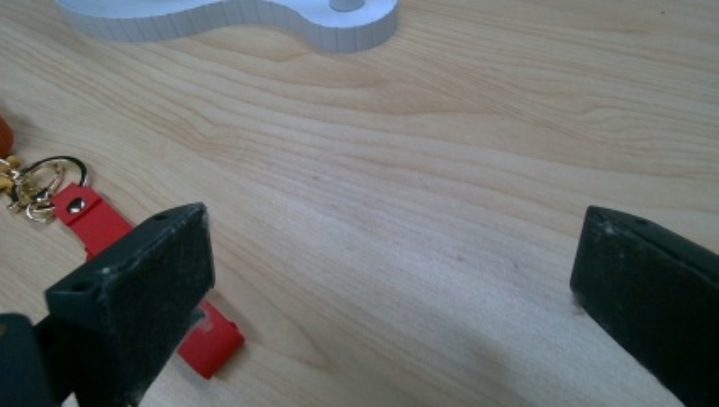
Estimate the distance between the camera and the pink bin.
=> not found
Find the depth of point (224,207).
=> 15.5 centimeters
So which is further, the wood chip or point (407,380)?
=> not in the image
